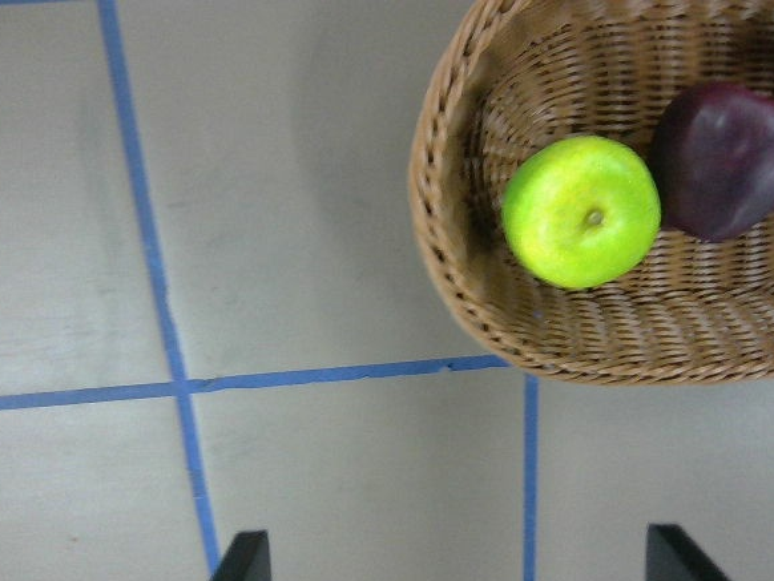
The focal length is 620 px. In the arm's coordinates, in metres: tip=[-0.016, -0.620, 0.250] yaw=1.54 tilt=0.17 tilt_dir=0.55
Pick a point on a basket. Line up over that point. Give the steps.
Basket: at (446, 253)
Where the gripper would land: (390, 312)
Error right in the image ≈ 0.027 m
Error up in the image ≈ 0.049 m
Image right, in the arm's axes = (cos(yaw), sin(yaw)) = (cos(1.54), sin(1.54)) = (0.031, 1.000)
Image up, in the arm's axes = (-sin(yaw), cos(yaw)) = (-1.000, 0.031)
Move = error right × image right + error up × image up = 0.027 × (0.031, 1.000) + 0.049 × (-1.000, 0.031) = (-0.048, 0.029) m
New position = tip + move = (-0.016, -0.620) + (-0.048, 0.029) = (-0.064, -0.591) m
Length of the move = √((-0.048)² + 0.029²) = 0.056 m
Lined up before the move (within 0.02 m)? 0.056 ≥ 0.02, so no
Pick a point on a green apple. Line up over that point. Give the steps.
Green apple: at (583, 210)
Where the gripper would land: (390, 312)
Error right in the image ≈ 0.096 m
Error up in the image ≈ 0.069 m
Image right, in the arm's axes = (cos(yaw), sin(yaw)) = (cos(1.54), sin(1.54)) = (0.031, 1.000)
Image up, in the arm's axes = (-sin(yaw), cos(yaw)) = (-1.000, 0.031)
Move = error right × image right + error up × image up = 0.096 × (0.031, 1.000) + 0.069 × (-1.000, 0.031) = (-0.066, 0.098) m
New position = tip + move = (-0.016, -0.620) + (-0.066, 0.098) = (-0.082, -0.522) m
Length of the move = √((-0.066)² + 0.098²) = 0.118 m
Lined up before the move (within 0.02 m)? 0.118 ≥ 0.02, so no
